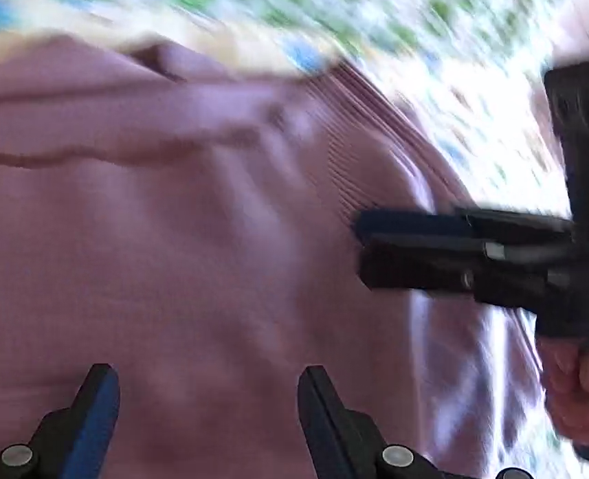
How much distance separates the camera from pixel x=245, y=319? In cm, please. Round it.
17

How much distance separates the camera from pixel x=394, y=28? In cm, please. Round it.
40

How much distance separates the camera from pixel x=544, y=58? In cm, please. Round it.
64

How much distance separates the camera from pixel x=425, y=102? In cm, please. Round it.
44

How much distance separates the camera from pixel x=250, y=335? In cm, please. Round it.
17

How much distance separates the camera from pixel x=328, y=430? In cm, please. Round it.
9

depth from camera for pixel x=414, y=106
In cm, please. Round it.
42

